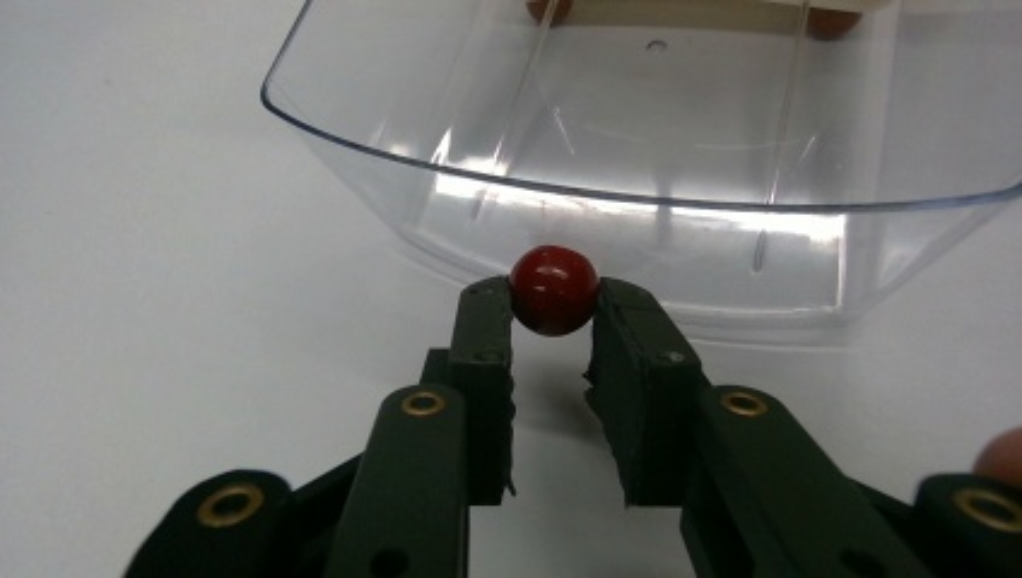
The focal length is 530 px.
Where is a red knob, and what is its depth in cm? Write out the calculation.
Position in the image: (553, 287)
Edge pixels: (554, 246), (554, 335)
Size in the image = 335 - 246 = 89 px
Real size: about 1.6 cm
Distance from the camera = focal length * real size / size in the image = 530 * 1.6 / 89 = 9.5 cm
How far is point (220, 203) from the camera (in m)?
0.181
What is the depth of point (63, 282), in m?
0.176
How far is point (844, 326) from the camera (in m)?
0.116
